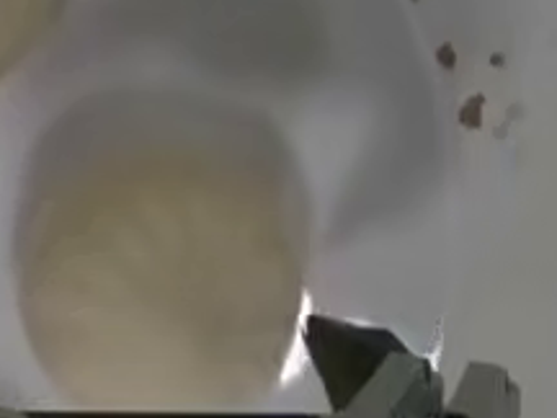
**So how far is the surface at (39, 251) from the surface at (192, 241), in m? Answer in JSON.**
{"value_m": 0.045}

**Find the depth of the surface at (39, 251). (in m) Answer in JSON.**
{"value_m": 0.245}

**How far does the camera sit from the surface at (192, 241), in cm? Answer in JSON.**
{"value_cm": 25.1}

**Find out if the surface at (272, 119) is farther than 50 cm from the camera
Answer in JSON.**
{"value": false}

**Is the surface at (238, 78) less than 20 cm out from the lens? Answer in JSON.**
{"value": false}

